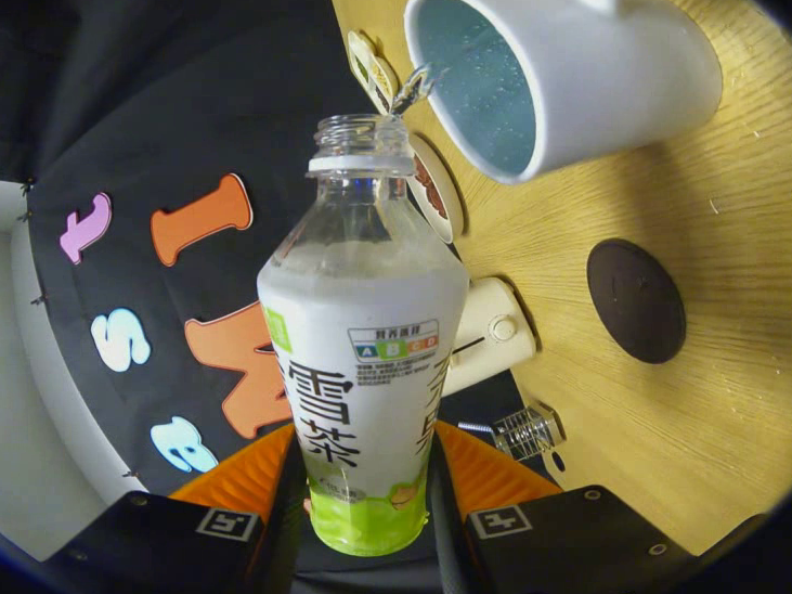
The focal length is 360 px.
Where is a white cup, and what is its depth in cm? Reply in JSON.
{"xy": [586, 78], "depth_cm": 5.6}
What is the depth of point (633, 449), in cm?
22.4
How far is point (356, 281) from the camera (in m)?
0.077
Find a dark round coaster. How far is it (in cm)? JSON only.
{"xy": [634, 292], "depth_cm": 17.9}
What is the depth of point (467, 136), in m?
0.116
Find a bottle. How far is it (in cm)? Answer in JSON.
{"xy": [364, 279], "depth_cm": 7.7}
